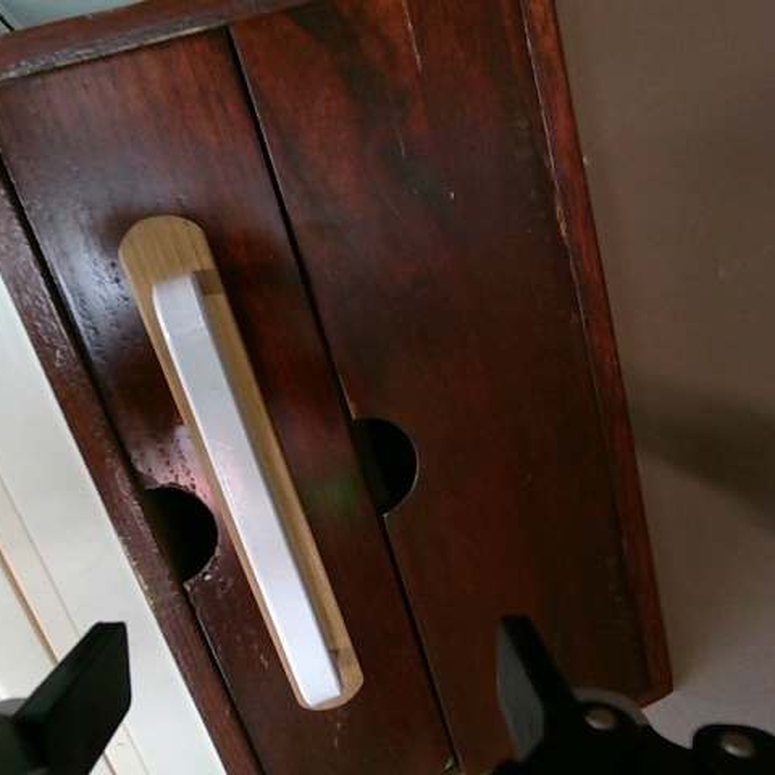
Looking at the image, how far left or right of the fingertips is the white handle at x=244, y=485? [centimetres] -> left by 2.3 centimetres
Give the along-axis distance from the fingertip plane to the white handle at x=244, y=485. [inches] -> around 1.7 inches
